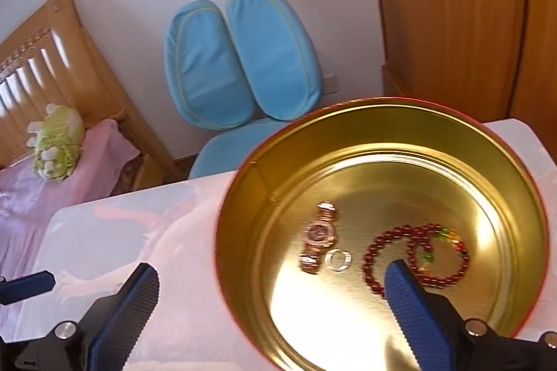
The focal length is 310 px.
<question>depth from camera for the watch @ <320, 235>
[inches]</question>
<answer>11.5 in</answer>
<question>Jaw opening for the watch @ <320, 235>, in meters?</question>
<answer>0.031 m</answer>
